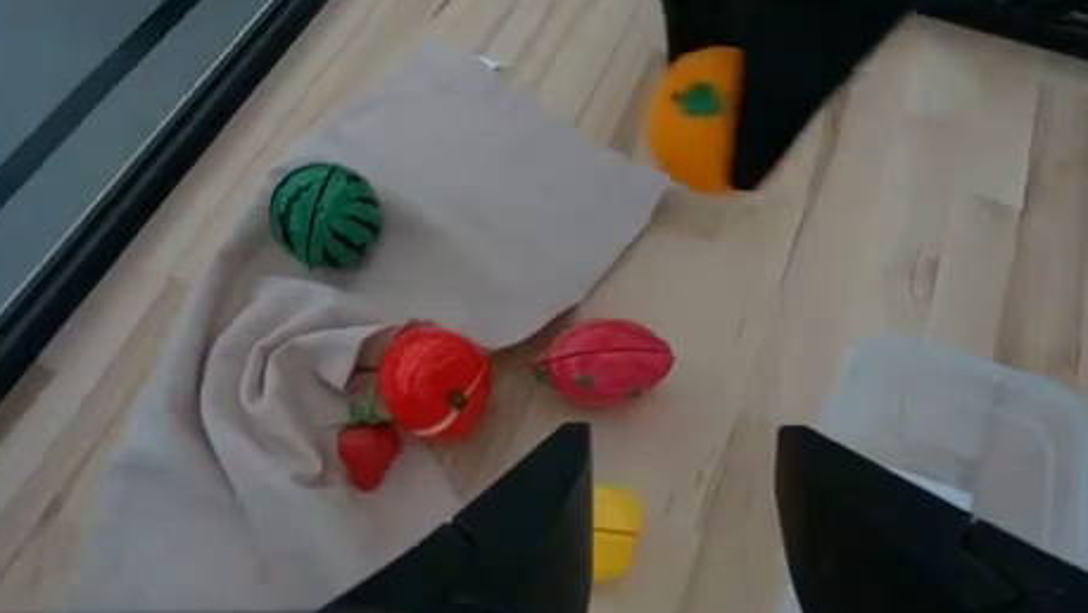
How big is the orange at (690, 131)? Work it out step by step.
Physical size ≈ 4.5 cm
Endpoints: (685, 184), (699, 50)
Size in pixels = √((699 - 685)² + (184 - 50)²) = 135 px
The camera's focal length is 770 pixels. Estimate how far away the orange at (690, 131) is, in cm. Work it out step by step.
Distance from the camera = focal length × physical size / size in pixels = 770 × 4.5 / 135 = 25.7 cm
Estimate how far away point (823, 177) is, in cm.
52.6
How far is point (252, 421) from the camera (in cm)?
39.5
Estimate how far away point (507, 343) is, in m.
0.438
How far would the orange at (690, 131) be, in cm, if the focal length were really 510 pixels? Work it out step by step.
Distance from the camera = focal length × physical size / size in pixels = 510 × 4.5 / 135 = 17.0 cm
